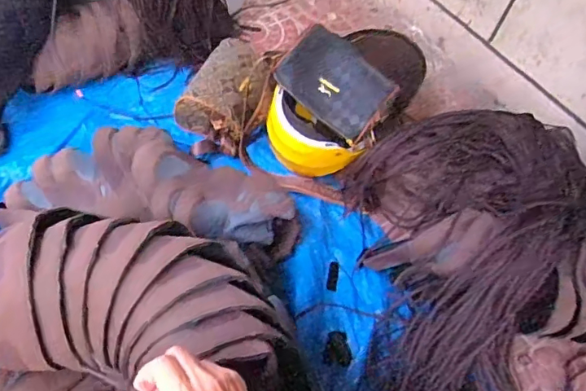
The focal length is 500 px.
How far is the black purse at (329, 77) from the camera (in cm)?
94.8
